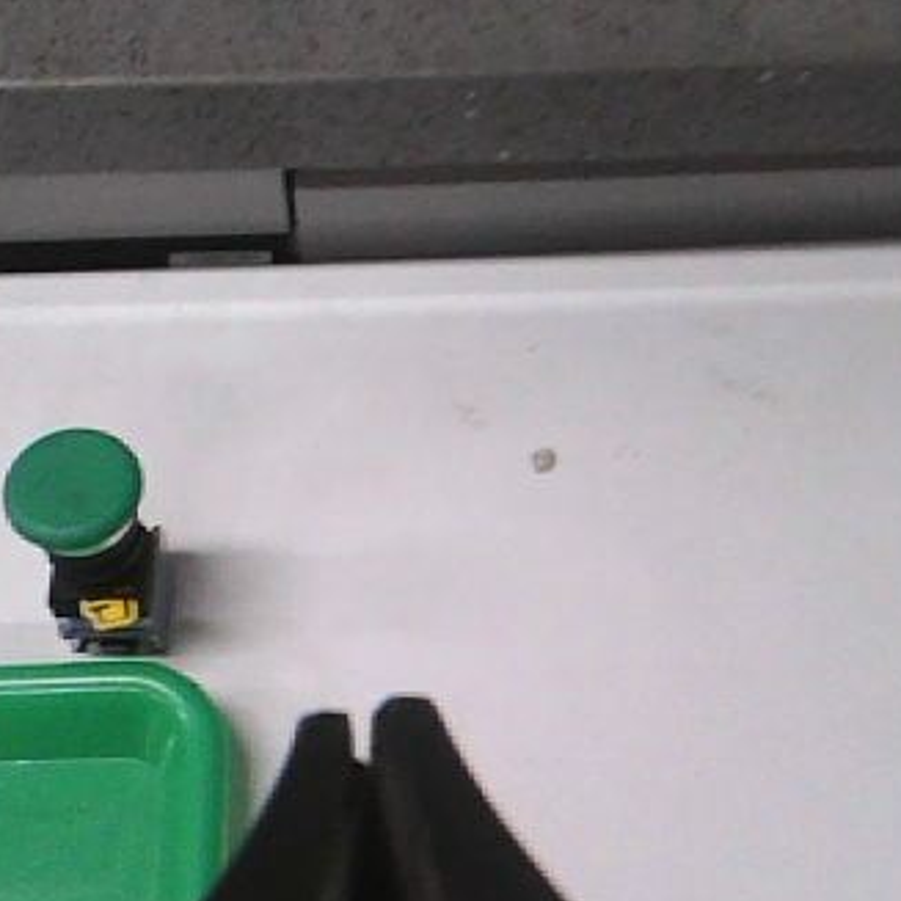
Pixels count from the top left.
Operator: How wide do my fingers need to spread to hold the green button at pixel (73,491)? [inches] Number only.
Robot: 1.5
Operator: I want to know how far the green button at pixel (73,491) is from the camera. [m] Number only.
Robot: 0.371
